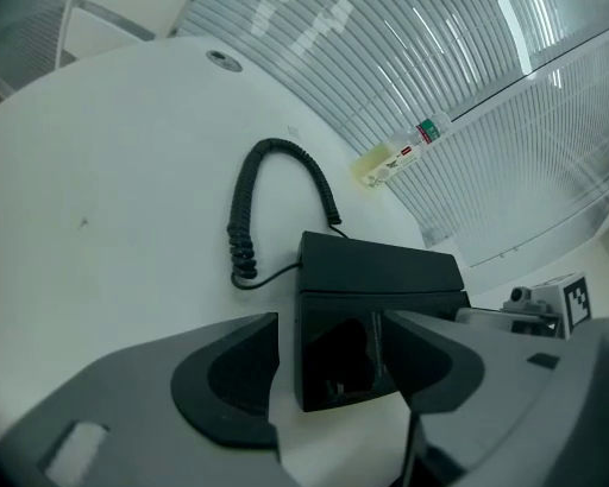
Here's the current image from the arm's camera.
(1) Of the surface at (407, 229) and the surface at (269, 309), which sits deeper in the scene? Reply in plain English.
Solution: The surface at (407, 229) is the farther one.
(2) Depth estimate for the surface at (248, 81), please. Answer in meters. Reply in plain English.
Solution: 0.217 m from the camera.
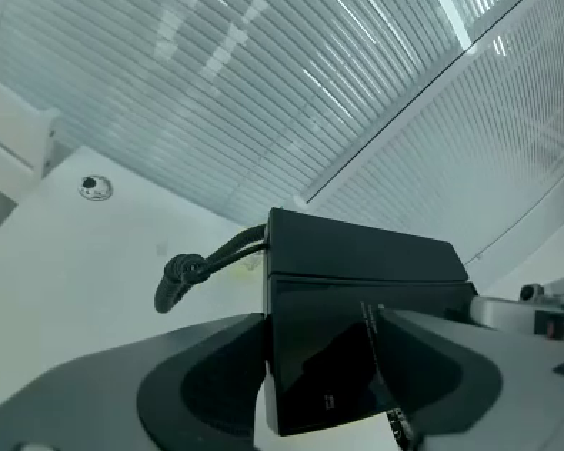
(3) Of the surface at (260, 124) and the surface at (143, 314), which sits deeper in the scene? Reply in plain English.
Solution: The surface at (260, 124) is the farther one.
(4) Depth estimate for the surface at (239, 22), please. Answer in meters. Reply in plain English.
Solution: 0.292 m from the camera.
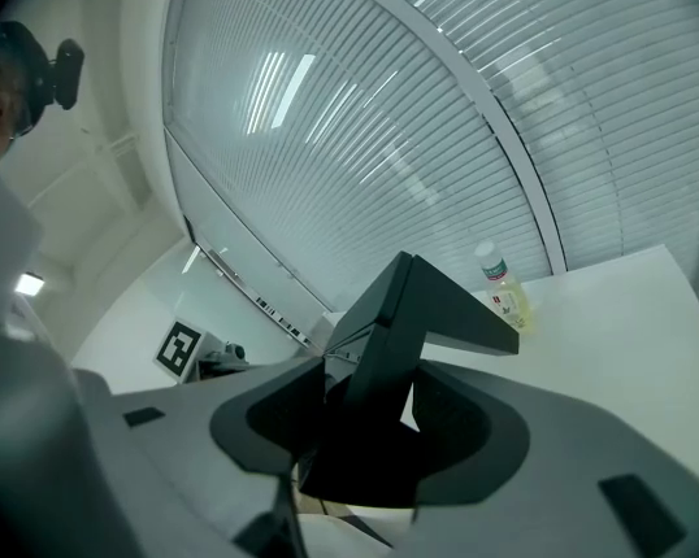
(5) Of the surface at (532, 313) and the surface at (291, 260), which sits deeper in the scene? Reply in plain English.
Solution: The surface at (291, 260) is the farther one.
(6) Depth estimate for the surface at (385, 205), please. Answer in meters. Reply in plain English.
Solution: 0.506 m from the camera.
